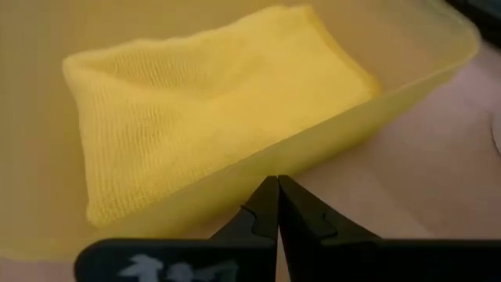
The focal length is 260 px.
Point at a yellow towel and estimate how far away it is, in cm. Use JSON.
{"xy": [190, 101], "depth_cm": 17.1}
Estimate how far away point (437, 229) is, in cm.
13.3
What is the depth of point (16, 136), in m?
0.16
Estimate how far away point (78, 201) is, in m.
0.14
